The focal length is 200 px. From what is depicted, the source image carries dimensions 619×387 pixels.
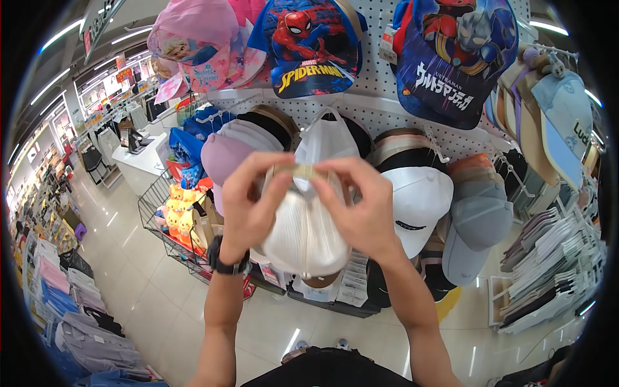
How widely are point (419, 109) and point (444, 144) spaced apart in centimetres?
35.8

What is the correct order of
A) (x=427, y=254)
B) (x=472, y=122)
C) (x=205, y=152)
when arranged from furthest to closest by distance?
(x=427, y=254) → (x=205, y=152) → (x=472, y=122)

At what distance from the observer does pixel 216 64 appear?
0.289m

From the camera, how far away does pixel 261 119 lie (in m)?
0.524

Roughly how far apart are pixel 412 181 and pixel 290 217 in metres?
0.224

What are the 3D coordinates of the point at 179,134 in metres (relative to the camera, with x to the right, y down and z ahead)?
(-0.408, -0.192, 0.498)

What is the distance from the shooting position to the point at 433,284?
1.855 ft

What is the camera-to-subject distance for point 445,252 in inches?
16.20

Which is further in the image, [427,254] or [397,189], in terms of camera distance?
[427,254]

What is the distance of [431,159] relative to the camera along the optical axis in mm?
297

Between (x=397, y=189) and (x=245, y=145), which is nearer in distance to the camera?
(x=397, y=189)

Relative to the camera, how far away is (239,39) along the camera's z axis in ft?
0.922

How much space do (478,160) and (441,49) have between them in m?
0.397

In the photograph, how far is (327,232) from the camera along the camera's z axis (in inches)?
9.92

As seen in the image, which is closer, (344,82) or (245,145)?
(344,82)

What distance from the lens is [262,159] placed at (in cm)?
21.5

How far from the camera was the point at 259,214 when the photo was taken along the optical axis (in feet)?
0.770

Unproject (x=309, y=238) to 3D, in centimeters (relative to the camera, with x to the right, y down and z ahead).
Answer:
(-0.1, 5.2, 23.6)

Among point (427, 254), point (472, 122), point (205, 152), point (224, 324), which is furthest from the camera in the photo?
point (427, 254)

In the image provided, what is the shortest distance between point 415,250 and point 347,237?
287mm

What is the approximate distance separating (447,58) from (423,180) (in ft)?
0.685

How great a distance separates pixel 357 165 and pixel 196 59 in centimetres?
33.9

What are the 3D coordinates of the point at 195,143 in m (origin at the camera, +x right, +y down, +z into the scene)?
(-0.359, -0.165, 0.531)
